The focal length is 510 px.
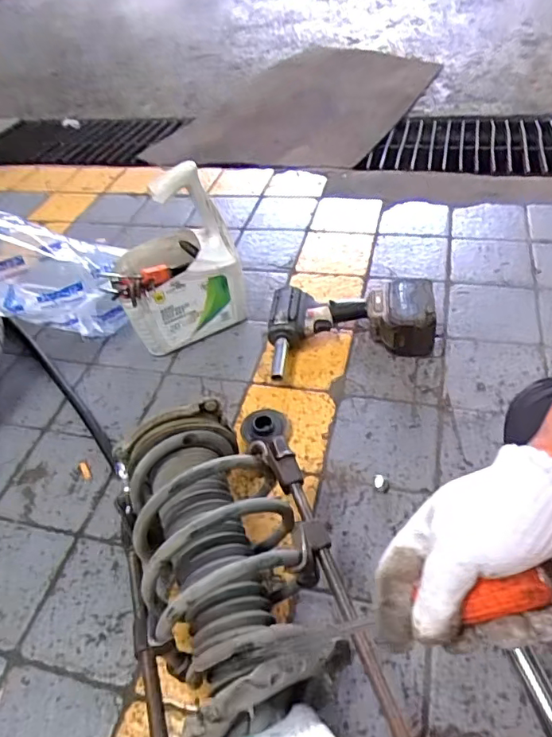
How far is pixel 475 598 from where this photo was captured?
0.30 m

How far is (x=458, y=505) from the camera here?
0.30 m

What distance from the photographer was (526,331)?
0.86 metres

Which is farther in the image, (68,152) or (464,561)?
(68,152)

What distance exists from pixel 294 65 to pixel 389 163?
106.1cm

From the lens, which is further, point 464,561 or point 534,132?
point 534,132

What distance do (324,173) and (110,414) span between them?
2.900 feet

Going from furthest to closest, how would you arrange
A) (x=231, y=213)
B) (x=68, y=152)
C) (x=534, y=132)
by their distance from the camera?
1. (x=68, y=152)
2. (x=534, y=132)
3. (x=231, y=213)

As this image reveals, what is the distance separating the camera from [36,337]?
102.1 centimetres

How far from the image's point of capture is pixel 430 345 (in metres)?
0.81

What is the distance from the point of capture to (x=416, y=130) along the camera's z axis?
153.5 cm

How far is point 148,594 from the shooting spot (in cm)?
52.6

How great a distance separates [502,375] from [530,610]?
57.3 centimetres

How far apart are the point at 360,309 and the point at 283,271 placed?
0.835 ft

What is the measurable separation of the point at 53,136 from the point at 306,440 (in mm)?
2179

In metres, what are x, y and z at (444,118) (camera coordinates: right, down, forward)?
(0.527, -0.783, 1.596)

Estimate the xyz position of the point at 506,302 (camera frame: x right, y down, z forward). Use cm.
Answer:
(41.4, -11.9, 91.7)

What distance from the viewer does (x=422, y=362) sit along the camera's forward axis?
2.747 feet

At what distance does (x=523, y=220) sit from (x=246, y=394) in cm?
69.5

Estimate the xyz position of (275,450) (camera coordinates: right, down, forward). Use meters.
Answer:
(0.000, 0.096, 0.598)

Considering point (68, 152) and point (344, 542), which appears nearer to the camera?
point (344, 542)

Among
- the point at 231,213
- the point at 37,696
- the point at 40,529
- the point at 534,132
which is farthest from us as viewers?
the point at 534,132

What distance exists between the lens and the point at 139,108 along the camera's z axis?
2.51m
